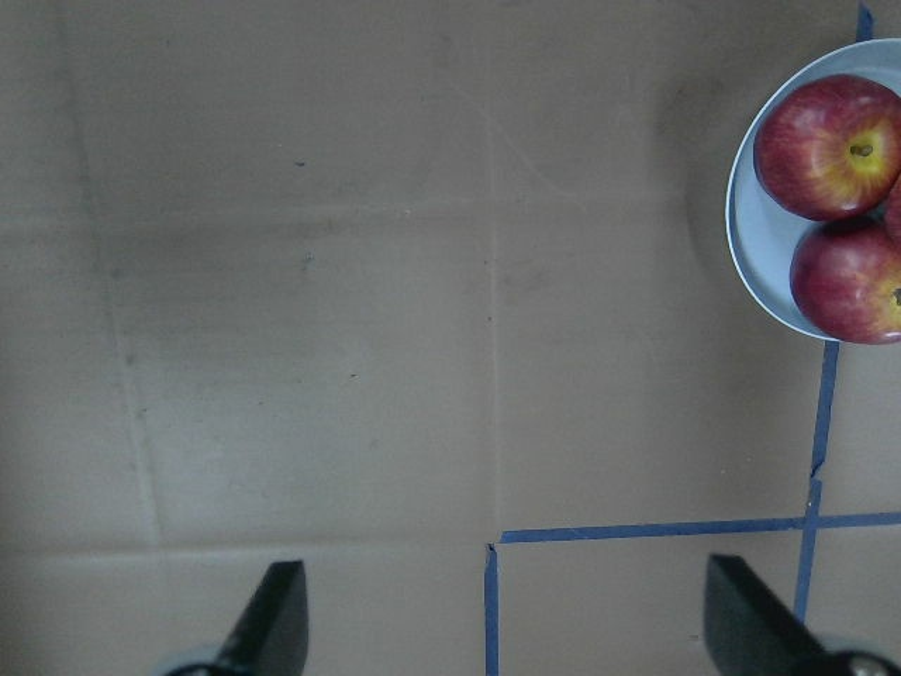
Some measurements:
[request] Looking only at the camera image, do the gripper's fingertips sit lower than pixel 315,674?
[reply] no
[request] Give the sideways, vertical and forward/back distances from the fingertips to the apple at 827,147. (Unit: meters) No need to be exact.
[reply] right by 0.18, up by 0.14, forward by 0.20
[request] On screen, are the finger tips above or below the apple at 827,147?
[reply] below
